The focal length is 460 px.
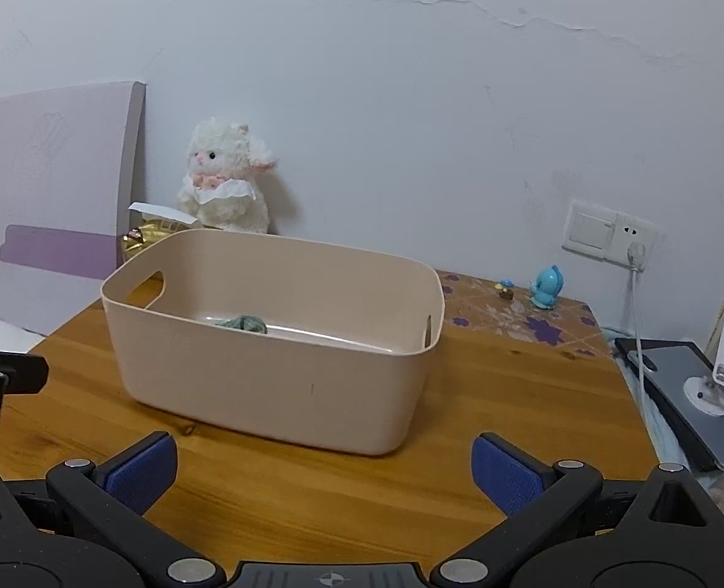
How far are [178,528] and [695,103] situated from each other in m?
0.96

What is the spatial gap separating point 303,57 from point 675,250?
2.474 ft

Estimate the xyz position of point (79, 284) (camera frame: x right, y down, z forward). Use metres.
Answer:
(-0.579, -0.030, 0.825)

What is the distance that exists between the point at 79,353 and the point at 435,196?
59.9 cm

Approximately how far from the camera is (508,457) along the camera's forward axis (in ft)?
0.36

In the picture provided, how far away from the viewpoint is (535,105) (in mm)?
682

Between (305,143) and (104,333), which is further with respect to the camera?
(305,143)

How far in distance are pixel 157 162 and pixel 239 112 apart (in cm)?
20.2

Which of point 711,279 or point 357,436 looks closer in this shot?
point 357,436

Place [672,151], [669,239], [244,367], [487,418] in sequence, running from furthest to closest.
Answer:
[669,239], [672,151], [487,418], [244,367]

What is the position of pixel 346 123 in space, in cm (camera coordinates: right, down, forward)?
(-2.4, -29.1, 74.9)

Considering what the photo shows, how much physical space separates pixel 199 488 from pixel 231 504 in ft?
0.11

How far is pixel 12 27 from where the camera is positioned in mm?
716

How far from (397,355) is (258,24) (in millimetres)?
662

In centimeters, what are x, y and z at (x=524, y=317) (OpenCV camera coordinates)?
(25.7, 3.3, 69.7)

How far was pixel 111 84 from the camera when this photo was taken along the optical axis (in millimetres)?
727

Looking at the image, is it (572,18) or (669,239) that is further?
(669,239)

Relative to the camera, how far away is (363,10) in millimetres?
662

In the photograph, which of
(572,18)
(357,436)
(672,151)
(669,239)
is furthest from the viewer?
(669,239)

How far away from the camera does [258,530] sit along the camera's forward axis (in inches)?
12.13

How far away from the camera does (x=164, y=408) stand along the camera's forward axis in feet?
1.29

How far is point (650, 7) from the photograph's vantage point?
562mm

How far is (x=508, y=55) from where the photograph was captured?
0.66 metres
